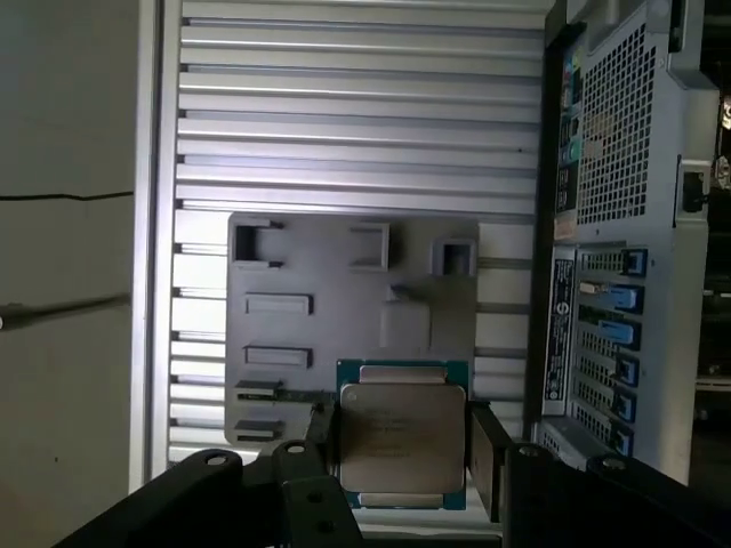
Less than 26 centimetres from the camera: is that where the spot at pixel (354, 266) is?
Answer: no
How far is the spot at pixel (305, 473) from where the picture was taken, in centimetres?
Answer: 10.3 centimetres
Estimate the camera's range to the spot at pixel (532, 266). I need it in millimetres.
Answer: 380 millimetres
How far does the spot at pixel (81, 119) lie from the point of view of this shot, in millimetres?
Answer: 1228 millimetres
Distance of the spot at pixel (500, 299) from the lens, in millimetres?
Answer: 396 millimetres
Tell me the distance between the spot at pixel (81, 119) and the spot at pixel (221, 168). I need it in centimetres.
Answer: 111.1 centimetres
